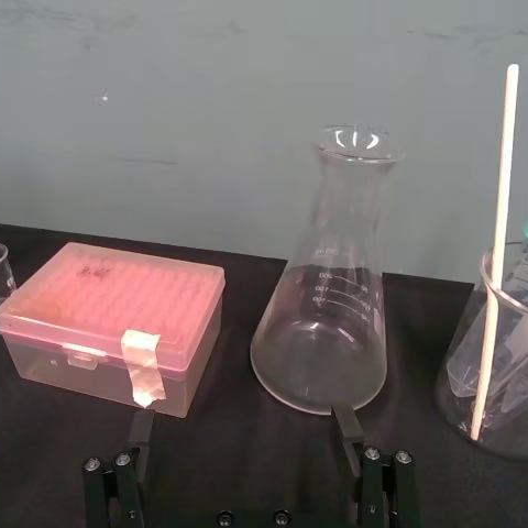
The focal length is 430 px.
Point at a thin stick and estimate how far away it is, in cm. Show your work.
Pixel: (496, 254)
Endpoints: (477, 438), (515, 64)
Span in pixels = sqrt((515 - 477)^2 + (438 - 64)^2) = 376 px
True span ≈ 19.8 cm
Depth = focal length * true span / span in pixels = 430 * 19.8 / 376 = 22.6 cm
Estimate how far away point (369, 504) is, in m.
0.135
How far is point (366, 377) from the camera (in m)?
0.253
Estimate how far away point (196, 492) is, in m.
0.216
